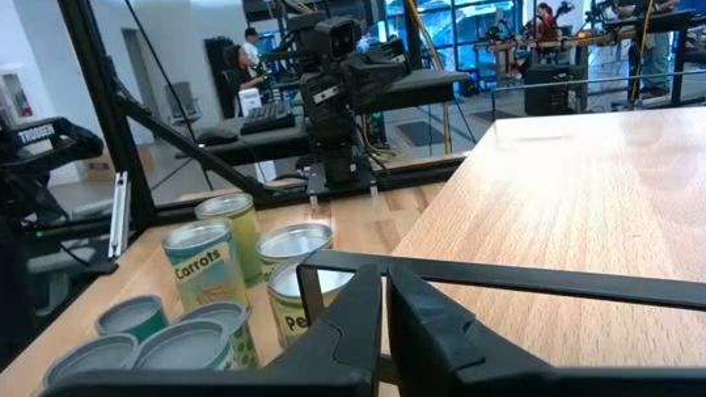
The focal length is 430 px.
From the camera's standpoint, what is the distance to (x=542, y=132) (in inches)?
15.98

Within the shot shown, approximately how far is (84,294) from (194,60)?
4.53m

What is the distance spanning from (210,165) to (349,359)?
725mm

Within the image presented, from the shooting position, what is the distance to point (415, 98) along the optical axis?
1135 mm

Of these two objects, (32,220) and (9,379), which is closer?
(9,379)

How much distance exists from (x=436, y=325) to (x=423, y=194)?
2.150 feet

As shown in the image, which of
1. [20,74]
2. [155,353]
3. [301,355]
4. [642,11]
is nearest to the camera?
[301,355]

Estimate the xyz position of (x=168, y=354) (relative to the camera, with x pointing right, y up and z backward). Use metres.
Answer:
(-0.121, -0.102, -0.274)

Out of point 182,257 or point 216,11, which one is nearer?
point 182,257

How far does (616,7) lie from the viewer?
177.10 inches

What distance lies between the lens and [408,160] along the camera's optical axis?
0.90 metres

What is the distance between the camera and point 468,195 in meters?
0.27

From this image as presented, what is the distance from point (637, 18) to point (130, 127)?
207.82 inches

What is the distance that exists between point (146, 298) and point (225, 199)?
141mm

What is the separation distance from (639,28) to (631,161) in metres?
5.34

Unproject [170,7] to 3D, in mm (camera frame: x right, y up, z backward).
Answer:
(-1885, 1977, -4388)

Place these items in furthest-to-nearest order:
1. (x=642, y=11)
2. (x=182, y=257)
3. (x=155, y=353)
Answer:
(x=642, y=11) > (x=182, y=257) > (x=155, y=353)

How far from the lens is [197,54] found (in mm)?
4538

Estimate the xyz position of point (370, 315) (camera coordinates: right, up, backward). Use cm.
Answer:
(0.3, -2.1, -7.5)

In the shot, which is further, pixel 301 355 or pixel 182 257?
pixel 182 257

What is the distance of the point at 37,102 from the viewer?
4227 mm

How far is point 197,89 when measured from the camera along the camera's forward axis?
4652mm

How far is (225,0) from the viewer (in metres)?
4.42
